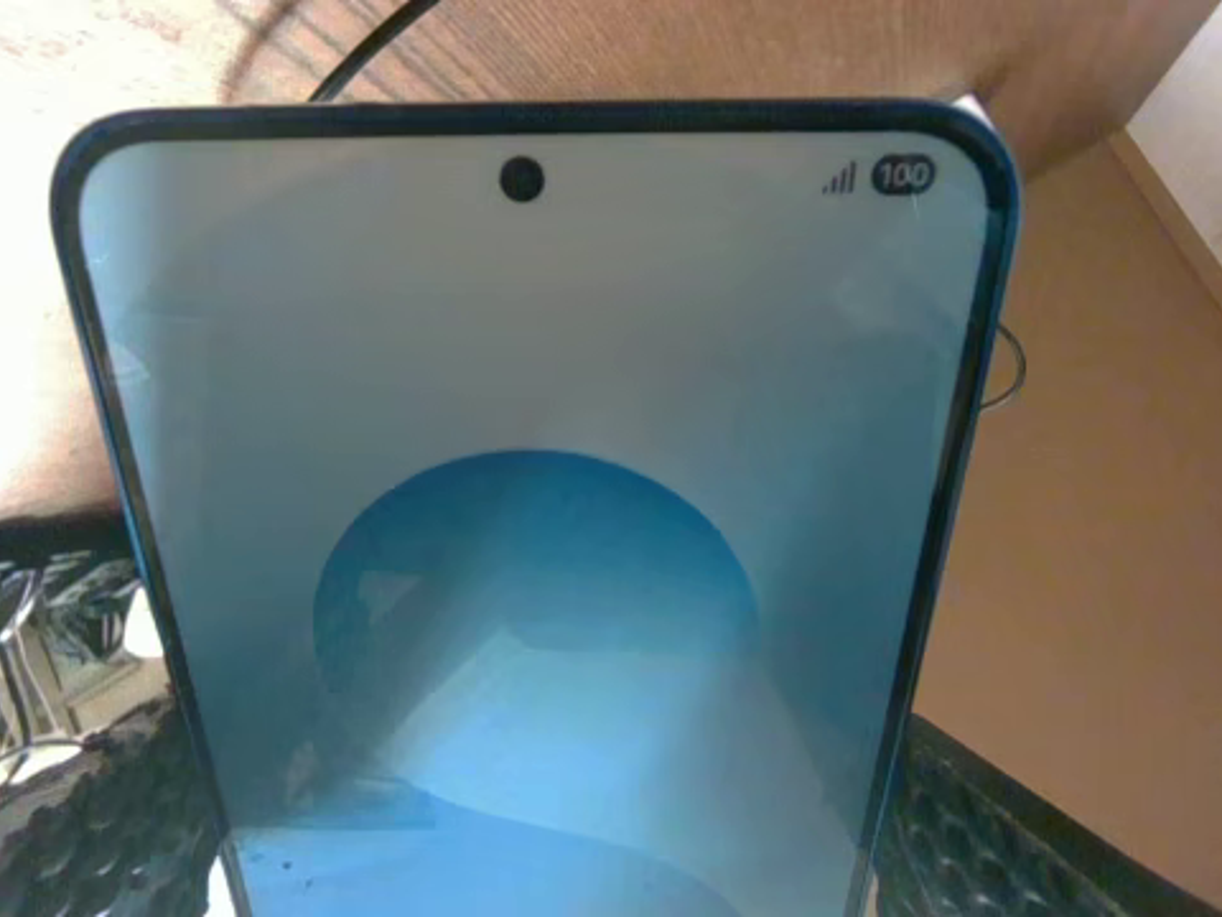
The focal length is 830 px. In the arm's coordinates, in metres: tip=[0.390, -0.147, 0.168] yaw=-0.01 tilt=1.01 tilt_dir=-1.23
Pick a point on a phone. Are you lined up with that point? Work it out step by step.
Phone: at (538, 357)
Going straight down, the gripper lands at: (550, 752)
Error right in the image ~ 0.016 m
Error up in the image ~ 0.035 m
Image right, in the arm's axes = (cos(yaw), sin(yaw)) = (cos(-0.01), sin(-0.01)) = (1.000, -0.010)
Image up, in the arm's axes = (-sin(yaw), cos(yaw)) = (0.010, 1.000)
Move = error right * image right + error up * image up = 0.016 * (1.000, -0.010) + 0.035 * (0.010, 1.000) = (0.016, 0.035) m
Goal = tip + move = (0.390, -0.147) + (0.016, 0.035) = (0.406, -0.112) m
Length of the move = sqrt(0.016**2 + 0.035**2) = 0.038 m
Lined up (within 0.02 m)? 0.038 >= 0.02, so no
